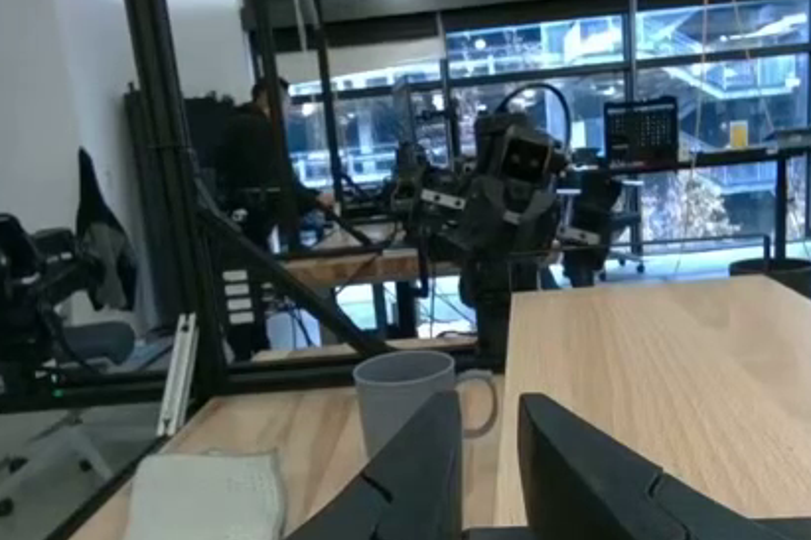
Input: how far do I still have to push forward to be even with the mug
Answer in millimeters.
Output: 359
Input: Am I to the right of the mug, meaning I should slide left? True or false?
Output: True
